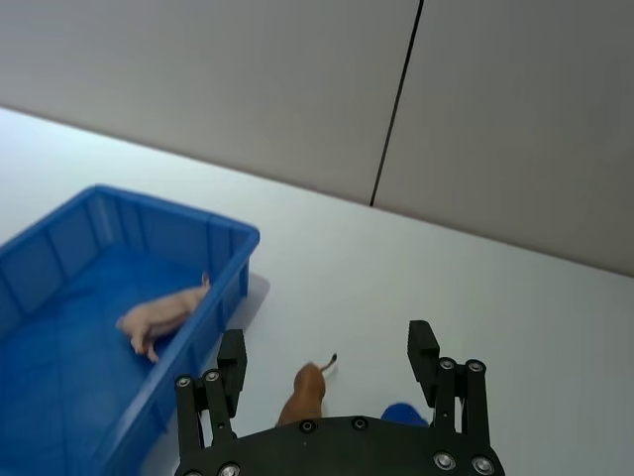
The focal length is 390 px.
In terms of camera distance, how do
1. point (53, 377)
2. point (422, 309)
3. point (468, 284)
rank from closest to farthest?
point (53, 377), point (422, 309), point (468, 284)

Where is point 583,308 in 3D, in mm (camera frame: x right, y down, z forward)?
(299, 78, 430)

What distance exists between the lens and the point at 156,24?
1.567 ft

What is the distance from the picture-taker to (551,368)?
0.361 metres

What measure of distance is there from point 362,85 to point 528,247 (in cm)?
30.3

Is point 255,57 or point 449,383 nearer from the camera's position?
point 449,383

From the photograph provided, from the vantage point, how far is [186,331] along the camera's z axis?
0.856ft

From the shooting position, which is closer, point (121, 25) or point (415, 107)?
point (415, 107)

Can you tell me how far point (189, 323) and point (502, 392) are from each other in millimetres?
268

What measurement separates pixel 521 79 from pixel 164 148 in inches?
18.75

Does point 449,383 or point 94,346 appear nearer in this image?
point 449,383

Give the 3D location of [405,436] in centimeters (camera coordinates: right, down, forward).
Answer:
(2.6, 5.6, 10.9)

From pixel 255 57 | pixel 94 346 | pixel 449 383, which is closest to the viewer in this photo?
pixel 449 383

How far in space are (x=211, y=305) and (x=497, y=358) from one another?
0.874 feet

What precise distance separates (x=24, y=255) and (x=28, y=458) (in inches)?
5.89

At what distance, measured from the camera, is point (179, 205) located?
367mm

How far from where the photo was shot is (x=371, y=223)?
50.7cm

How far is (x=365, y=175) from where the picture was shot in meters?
0.520

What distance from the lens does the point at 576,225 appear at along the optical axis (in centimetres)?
47.8

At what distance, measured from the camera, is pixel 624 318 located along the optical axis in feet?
1.390

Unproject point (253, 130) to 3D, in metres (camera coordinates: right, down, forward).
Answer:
(-0.084, -0.146, 0.527)

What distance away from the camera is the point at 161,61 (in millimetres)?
505

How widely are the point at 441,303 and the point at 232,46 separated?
1.265 feet
